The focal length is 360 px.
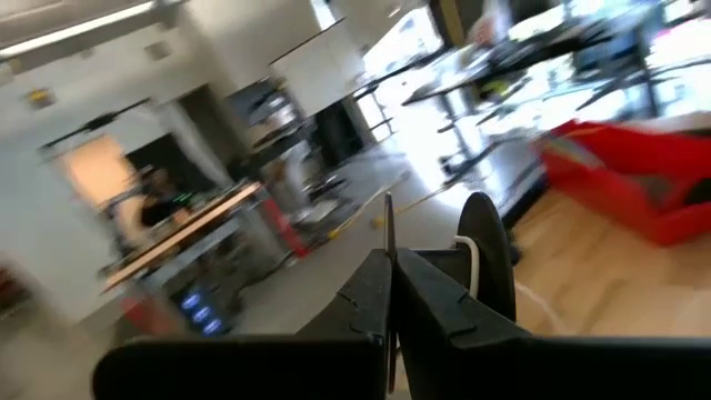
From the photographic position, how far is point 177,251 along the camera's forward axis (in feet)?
9.102

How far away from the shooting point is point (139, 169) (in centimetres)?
300.0

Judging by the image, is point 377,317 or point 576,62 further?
point 576,62

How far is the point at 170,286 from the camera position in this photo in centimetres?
251.3

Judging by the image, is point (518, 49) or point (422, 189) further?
point (422, 189)

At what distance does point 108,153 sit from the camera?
292.9cm

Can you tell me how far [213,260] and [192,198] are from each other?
707 millimetres

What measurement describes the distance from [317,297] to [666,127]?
224.2cm

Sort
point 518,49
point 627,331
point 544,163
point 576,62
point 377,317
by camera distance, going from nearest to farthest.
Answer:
point 377,317 < point 627,331 < point 544,163 < point 518,49 < point 576,62

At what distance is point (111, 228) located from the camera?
2.904 m

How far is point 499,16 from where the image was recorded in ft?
10.062

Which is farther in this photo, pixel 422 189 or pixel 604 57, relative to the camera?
pixel 422 189

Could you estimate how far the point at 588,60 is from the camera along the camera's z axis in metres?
2.748

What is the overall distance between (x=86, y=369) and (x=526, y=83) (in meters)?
4.661

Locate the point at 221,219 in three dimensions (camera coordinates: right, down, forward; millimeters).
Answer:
(-1154, 133, 3011)

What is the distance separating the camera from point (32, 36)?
3.286 meters

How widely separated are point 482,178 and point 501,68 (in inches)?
41.93

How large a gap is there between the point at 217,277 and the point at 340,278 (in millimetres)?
1386

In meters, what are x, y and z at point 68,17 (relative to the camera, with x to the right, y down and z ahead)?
(-2.748, -1.762, 3.357)

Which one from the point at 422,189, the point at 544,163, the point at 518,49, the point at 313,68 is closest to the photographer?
the point at 544,163

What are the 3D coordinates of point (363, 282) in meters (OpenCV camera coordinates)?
(0.001, 0.017, 0.077)

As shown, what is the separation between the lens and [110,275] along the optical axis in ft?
7.887

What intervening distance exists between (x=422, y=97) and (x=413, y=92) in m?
0.103
